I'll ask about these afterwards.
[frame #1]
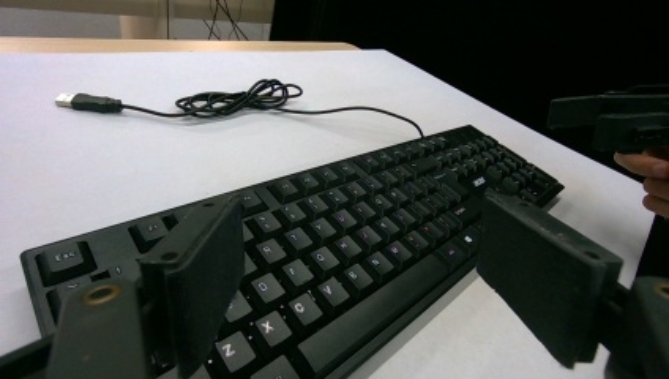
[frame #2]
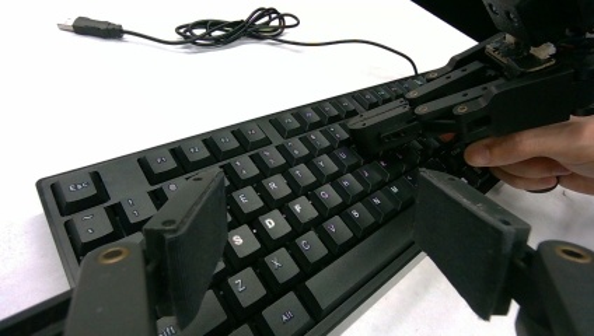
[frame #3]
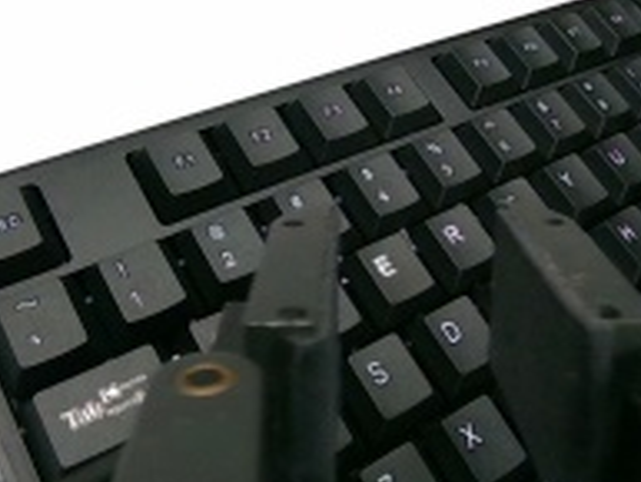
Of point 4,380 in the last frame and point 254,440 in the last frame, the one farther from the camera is point 4,380 in the last frame.
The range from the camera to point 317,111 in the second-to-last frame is 22.5 cm.
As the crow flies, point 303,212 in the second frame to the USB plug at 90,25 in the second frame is 23.3 cm.
